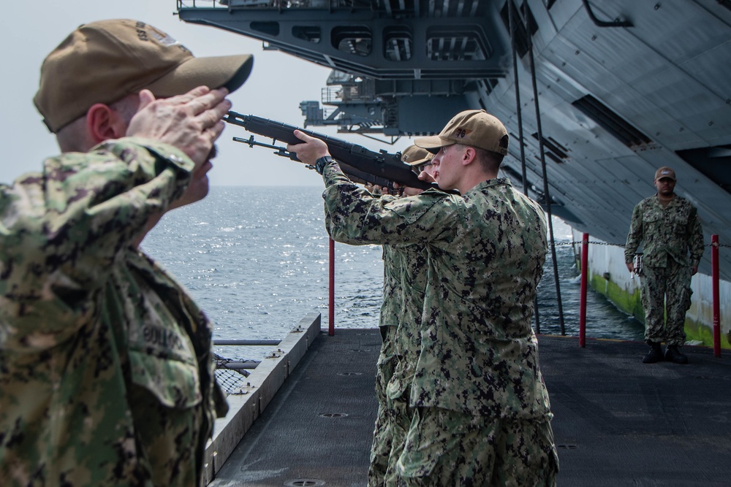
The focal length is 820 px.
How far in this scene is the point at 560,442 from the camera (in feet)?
18.2

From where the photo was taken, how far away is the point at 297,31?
582 inches

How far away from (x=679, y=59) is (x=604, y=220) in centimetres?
1193

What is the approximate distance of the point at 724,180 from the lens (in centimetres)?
971

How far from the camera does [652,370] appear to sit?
25.8ft

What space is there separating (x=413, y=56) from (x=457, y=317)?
12060 millimetres

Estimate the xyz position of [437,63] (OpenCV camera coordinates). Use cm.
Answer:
(128, -319, 1454)

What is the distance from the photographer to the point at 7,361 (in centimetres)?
119

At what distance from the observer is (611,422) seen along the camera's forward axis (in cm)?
606

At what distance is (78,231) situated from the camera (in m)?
1.11

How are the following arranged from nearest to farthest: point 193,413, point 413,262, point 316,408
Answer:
point 193,413 < point 413,262 < point 316,408

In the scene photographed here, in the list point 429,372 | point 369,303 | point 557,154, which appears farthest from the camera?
point 369,303

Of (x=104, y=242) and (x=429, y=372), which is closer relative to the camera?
(x=104, y=242)

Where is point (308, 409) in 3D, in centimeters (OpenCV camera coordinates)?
(-44, 128, 634)

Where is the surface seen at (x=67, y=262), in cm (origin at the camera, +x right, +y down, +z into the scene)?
(-40, 3, 111)

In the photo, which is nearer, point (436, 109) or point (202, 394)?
point (202, 394)

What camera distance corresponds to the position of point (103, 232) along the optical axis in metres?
1.14

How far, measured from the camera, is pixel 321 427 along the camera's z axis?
5.83 metres

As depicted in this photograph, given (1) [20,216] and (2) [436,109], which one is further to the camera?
(2) [436,109]

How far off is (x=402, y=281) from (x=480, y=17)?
11.3 m

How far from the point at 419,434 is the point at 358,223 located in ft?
2.48

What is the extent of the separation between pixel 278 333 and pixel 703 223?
11058mm

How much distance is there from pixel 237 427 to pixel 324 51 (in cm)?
1027
